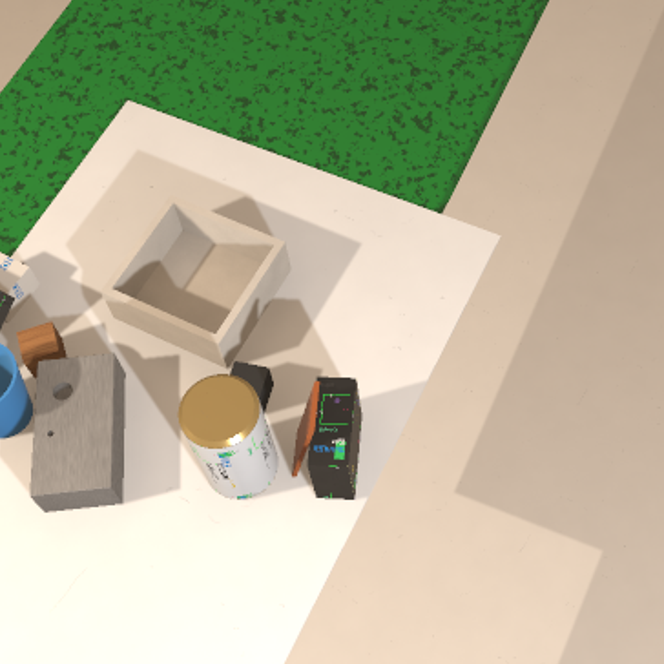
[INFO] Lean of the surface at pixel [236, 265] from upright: 89 deg
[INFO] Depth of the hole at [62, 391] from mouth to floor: 11 millimeters
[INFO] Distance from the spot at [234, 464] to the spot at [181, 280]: 255 millimeters
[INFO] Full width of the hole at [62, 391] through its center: 18 millimeters
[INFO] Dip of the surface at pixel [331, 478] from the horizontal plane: 90 deg
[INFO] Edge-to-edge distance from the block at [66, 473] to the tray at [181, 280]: 46 millimeters
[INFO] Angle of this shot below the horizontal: 60 deg
